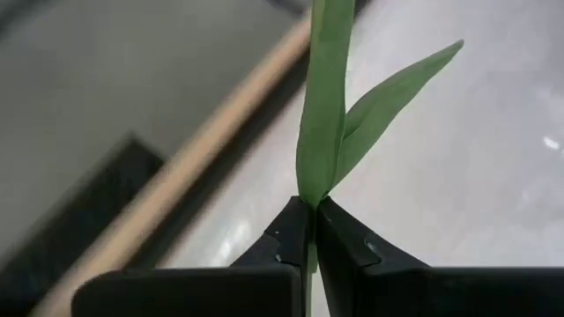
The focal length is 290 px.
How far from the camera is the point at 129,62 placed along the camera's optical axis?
1.100 metres

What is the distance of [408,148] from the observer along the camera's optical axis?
0.924ft

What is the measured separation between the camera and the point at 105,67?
1.079 m

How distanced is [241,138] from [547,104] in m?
0.358

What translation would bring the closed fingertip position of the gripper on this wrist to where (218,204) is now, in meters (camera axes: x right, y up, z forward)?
(-0.064, -0.017, 0.125)

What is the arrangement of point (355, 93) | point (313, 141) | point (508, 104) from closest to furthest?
point (313, 141) < point (355, 93) < point (508, 104)

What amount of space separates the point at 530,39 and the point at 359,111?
405 mm

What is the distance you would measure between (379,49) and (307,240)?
0.302m

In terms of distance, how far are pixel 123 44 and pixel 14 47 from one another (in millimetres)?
384

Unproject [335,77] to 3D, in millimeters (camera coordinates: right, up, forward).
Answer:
(17, 28, 97)

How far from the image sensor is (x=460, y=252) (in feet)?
0.829

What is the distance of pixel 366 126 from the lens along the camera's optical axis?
0.365 feet

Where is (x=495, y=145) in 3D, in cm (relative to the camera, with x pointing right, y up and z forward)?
(22.3, 1.6, 29.9)

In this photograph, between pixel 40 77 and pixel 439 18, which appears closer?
pixel 439 18

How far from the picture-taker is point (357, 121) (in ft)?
0.362

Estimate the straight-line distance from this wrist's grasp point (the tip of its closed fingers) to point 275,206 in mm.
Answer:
134

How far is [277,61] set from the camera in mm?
279

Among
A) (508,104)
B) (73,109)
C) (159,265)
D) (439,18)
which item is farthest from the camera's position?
(73,109)

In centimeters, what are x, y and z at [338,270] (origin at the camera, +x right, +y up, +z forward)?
(1.4, -2.8, 7.1)

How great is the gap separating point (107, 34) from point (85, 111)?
345mm

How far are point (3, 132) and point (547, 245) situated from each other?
54.82 inches

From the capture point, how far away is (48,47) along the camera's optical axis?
1.080m

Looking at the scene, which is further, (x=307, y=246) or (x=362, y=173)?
(x=362, y=173)

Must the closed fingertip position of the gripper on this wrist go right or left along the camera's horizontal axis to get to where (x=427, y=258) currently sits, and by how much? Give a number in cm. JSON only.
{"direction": "right", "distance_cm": 11.4}

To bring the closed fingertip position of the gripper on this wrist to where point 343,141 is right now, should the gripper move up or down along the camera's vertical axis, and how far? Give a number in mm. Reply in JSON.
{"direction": "up", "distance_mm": 27}

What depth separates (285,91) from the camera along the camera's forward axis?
0.883ft

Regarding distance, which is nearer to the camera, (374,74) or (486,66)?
(374,74)
